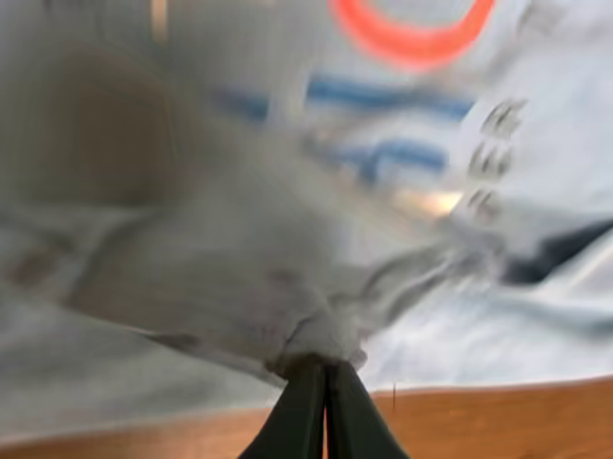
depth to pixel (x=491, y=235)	155 millimetres
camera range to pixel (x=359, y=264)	147 millimetres
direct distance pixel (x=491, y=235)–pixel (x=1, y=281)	162 millimetres
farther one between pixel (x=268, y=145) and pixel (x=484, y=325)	pixel (x=484, y=325)
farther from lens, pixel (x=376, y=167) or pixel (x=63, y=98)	pixel (x=376, y=167)
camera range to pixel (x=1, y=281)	123 millimetres
